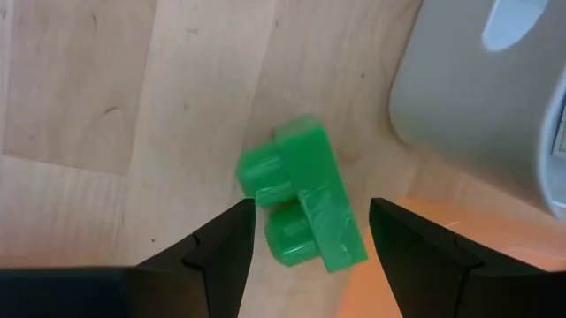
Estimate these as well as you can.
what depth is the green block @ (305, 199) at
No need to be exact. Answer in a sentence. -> The depth is 11 centimeters.
